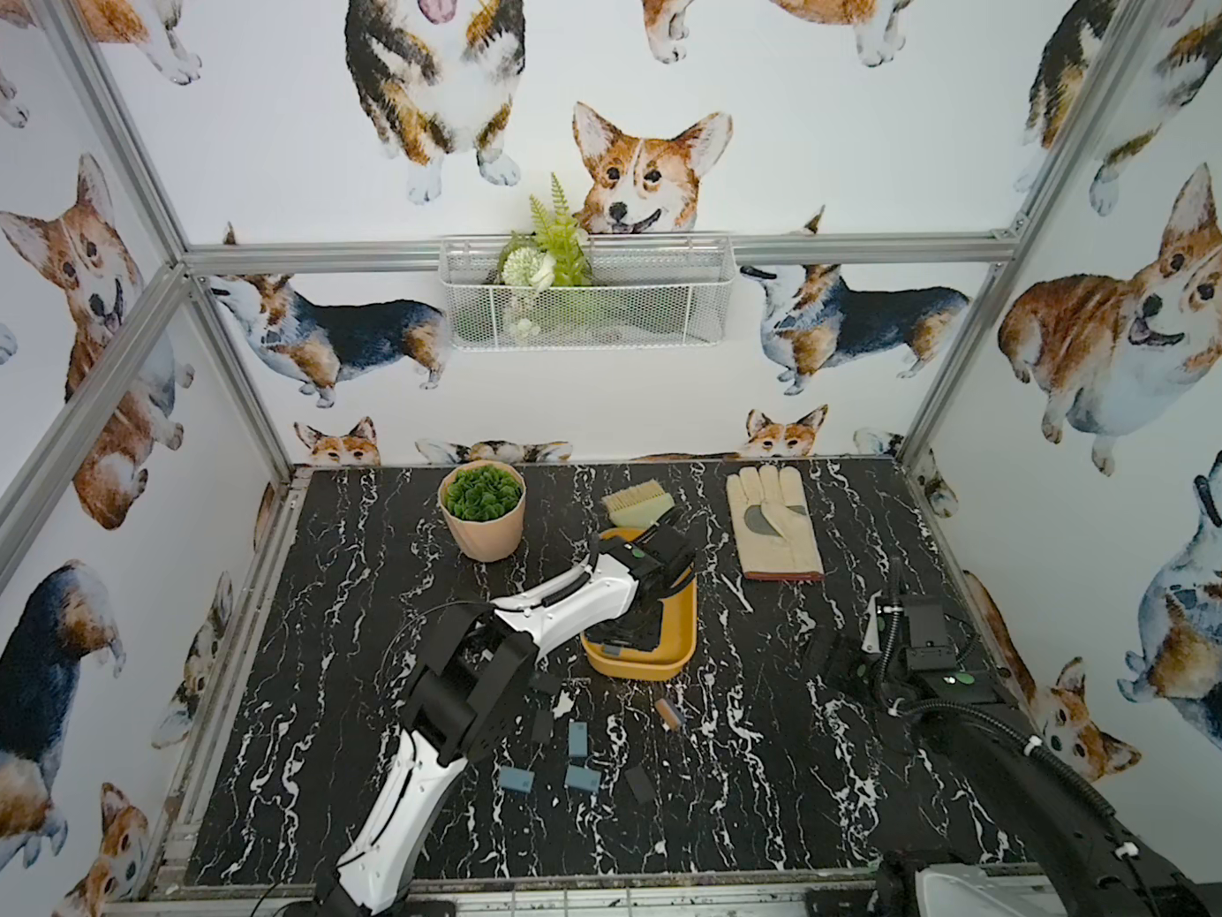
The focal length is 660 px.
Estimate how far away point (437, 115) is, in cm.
82.6
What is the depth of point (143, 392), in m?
0.86
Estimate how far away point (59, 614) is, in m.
0.71
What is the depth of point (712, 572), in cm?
108.8
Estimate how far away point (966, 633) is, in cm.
100.9
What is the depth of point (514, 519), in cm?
101.3
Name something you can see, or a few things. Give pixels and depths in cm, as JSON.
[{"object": "brown eraser", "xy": [666, 711], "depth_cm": 92.3}, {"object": "black eraser", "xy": [637, 782], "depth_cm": 86.4}, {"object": "beige work glove", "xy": [770, 503], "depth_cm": 116.0}, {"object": "artificial fern with white flower", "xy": [556, 253], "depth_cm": 83.4}]
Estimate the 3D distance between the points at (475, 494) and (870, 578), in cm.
65.7
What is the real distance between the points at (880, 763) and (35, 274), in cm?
115.6
